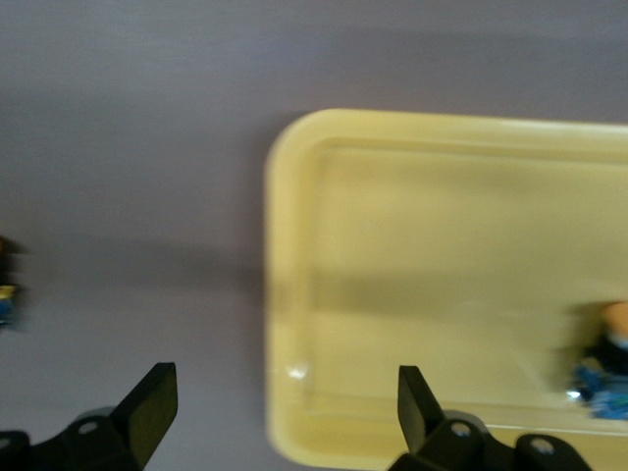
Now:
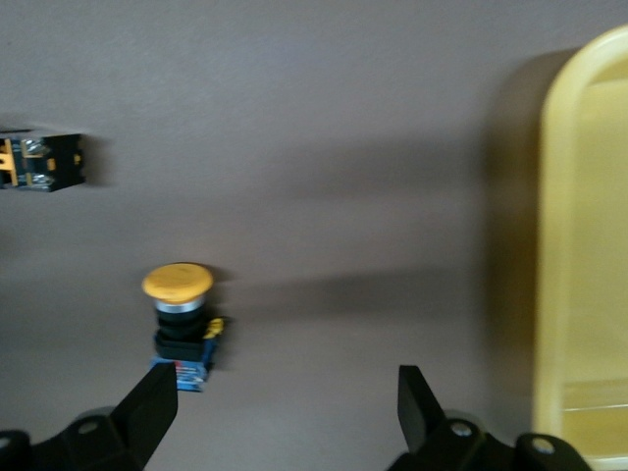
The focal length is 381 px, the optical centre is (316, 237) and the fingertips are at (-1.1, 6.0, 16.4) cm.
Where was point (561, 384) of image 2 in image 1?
[293, 394]
